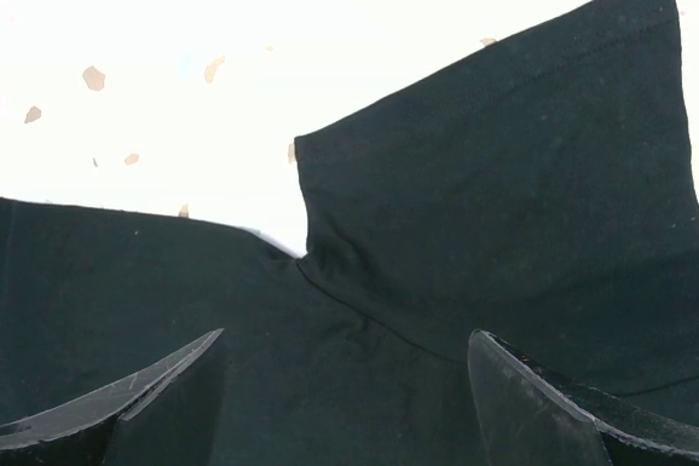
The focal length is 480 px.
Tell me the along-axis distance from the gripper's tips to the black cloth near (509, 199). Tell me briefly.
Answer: 3.6 inches more.
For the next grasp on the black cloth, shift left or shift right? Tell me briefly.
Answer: From what I can see, right.
